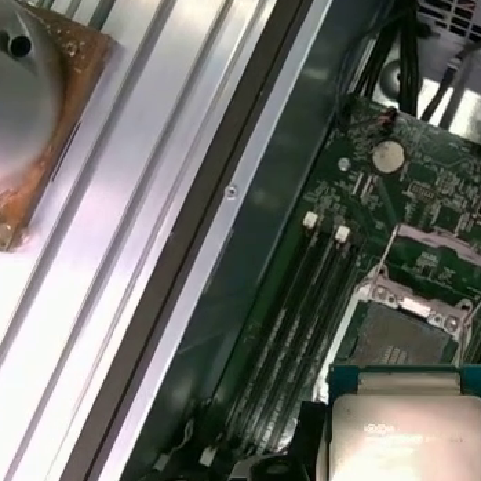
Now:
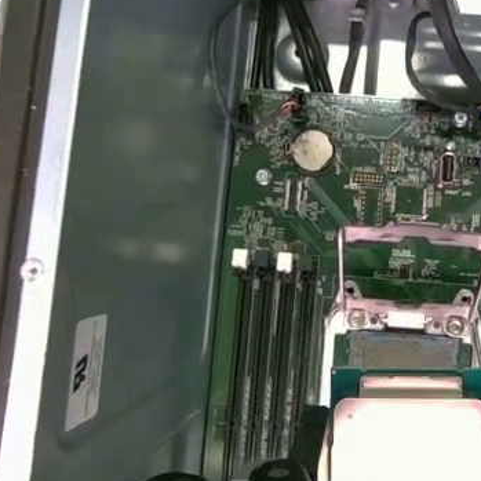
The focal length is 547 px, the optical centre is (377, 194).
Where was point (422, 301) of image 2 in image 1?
[433, 297]
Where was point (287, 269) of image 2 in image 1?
[342, 239]
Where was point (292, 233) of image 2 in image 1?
[351, 213]
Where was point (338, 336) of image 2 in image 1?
[360, 303]
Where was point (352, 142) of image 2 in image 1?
[419, 160]
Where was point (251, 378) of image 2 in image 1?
[286, 311]
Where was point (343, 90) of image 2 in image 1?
[425, 117]
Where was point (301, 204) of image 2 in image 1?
[365, 194]
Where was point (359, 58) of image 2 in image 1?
[444, 96]
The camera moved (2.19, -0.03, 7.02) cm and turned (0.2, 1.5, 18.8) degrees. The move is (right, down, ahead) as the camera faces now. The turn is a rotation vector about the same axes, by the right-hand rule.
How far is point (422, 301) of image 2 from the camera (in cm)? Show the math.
Match in image 1: (433, 297)
Lens distortion: small
Without the rotation = (433, 297) rotated by (-0.2, -1.5, -18.8) degrees = (449, 277)
Disparity in x = 449 − 422 = 27 px
Pixels from centre = 449 − 377 = 72 px
Depth = (focal length × move right − pixels from centre × move ahead) / disparity = (547 × 2.19 − 72 × 7.02) / 27 = (1197.93 − 505.44) / 27 = 692.49 / 27 = 25.6 cm
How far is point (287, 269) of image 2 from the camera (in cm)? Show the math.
Match in image 1: (342, 239)
Lens distortion: small
Without the rotation = (342, 239) rotated by (-0.2, -1.5, -18.8) degrees = (345, 252)
Disparity in x = 345 − 287 = 58 px
Pixels from centre = 345 − 377 = -32 px
Depth = (focal length × move right − pixels from centre × move ahead) / disparity = (547 × 2.19 − (-32) × 7.02) / 58 = (1197.93 − (-224.64)) / 58 = 1422.57 / 58 = 24.5 cm
